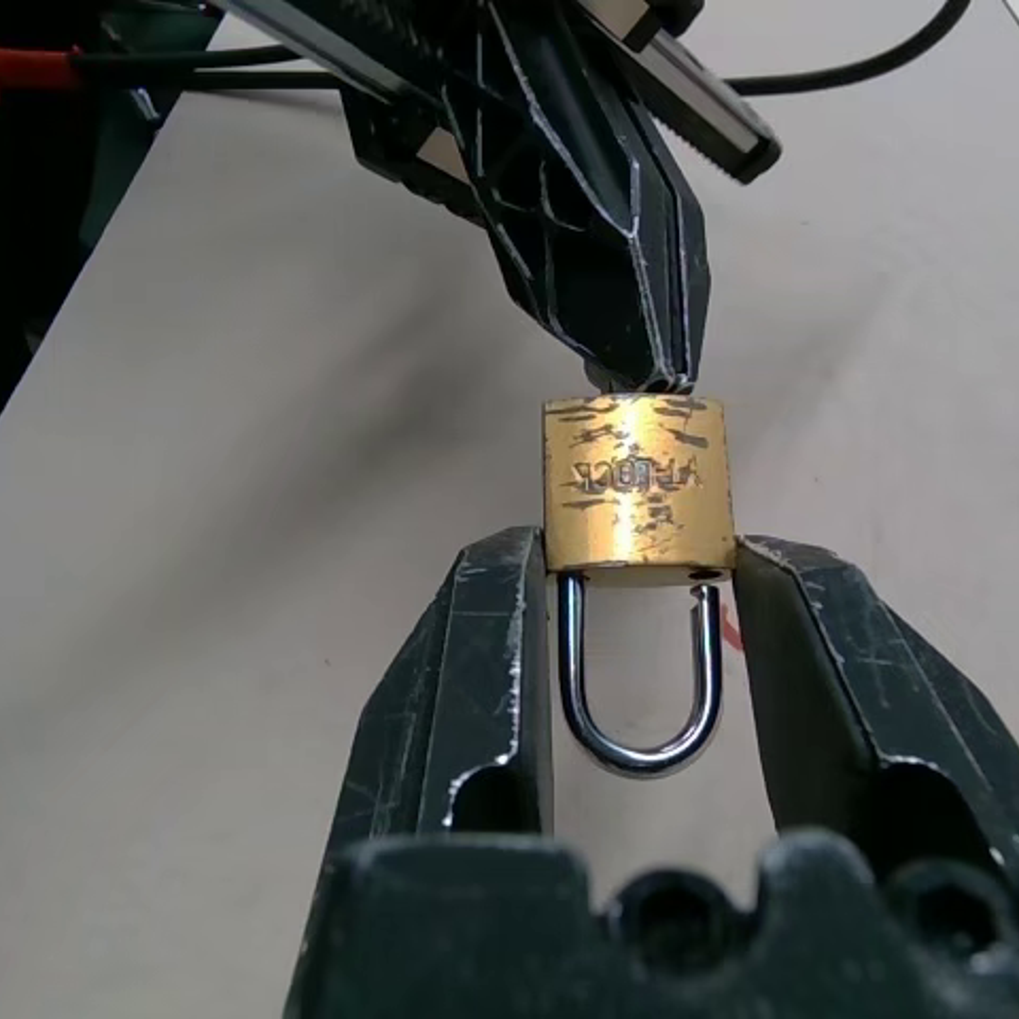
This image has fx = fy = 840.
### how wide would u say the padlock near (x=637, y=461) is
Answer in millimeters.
I'd say 20 millimeters.

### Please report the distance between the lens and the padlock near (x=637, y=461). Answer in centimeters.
That's 10.2 centimeters.

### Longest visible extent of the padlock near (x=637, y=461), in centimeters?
It's 4.7 centimeters long.

